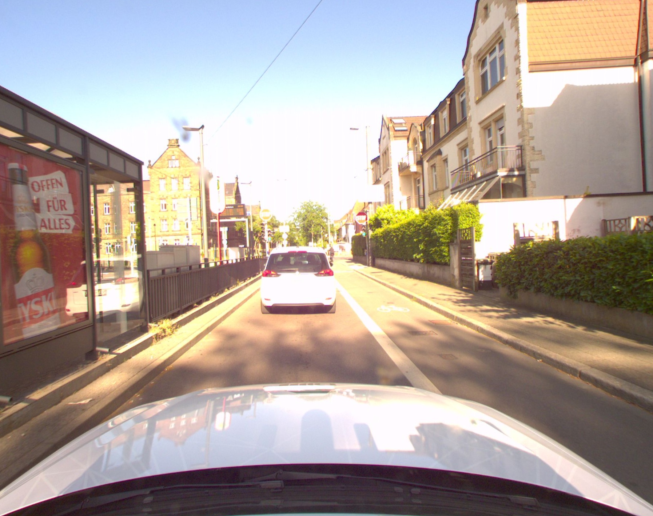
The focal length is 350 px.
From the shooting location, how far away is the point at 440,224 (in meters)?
12.2

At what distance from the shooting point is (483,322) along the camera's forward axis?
696cm

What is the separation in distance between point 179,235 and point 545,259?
215ft

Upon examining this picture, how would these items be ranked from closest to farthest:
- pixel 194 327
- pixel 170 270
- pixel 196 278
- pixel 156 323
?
pixel 156 323 < pixel 194 327 < pixel 170 270 < pixel 196 278

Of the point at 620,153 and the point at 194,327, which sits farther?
the point at 620,153

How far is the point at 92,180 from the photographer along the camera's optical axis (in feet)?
13.7

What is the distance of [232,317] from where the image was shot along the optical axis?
26.1ft

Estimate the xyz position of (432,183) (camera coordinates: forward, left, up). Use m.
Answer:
(26.74, -7.72, 5.51)

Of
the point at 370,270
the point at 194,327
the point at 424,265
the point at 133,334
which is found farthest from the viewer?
the point at 370,270

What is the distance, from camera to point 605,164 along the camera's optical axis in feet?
50.6

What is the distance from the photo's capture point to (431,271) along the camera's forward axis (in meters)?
13.9

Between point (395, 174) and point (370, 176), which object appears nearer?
point (395, 174)

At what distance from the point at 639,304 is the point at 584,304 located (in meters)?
1.09

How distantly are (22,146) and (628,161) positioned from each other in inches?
782

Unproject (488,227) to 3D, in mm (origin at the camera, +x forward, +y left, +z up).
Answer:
(11589, -5074, 972)

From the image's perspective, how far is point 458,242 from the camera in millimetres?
11415

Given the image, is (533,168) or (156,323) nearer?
(156,323)

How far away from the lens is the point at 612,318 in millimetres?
5826

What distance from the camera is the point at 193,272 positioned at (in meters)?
7.75

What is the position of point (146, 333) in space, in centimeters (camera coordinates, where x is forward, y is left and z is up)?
(524, 278, -114)

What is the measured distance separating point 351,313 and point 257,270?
9853 mm

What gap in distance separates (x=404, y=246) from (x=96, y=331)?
14531mm

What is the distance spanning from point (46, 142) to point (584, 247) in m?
7.69
